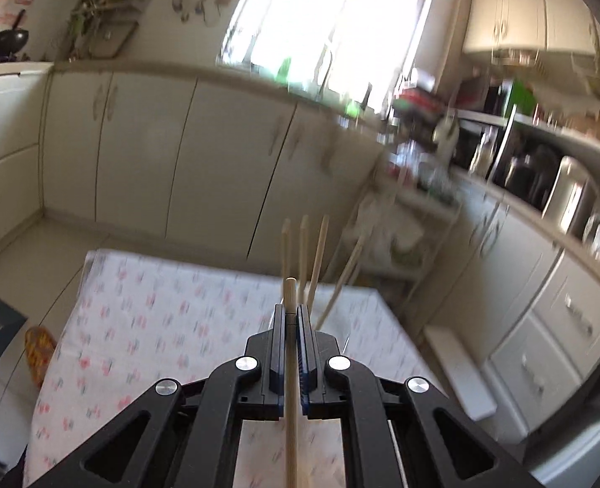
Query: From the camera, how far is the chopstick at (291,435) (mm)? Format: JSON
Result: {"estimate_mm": 95}
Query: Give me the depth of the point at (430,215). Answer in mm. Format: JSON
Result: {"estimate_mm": 909}
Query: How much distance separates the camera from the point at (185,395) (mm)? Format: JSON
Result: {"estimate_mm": 64}
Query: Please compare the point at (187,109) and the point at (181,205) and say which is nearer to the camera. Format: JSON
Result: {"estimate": "point at (187,109)"}
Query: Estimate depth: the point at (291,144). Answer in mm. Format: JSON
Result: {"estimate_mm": 901}
